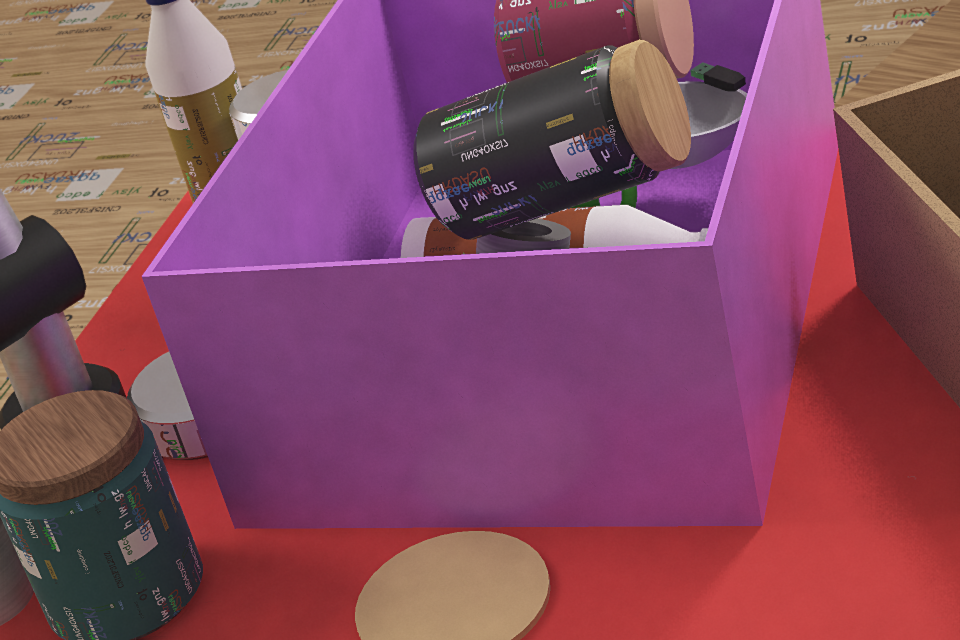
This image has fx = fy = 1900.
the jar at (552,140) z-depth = 100.6 centimeters
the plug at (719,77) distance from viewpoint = 121.7 centimeters
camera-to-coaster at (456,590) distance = 97.8 centimeters
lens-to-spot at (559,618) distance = 94.9 centimeters
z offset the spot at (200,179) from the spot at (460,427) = 36.7 centimeters
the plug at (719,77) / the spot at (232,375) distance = 39.9 centimeters
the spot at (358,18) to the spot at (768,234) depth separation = 24.2 centimeters
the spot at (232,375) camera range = 100.6 centimeters
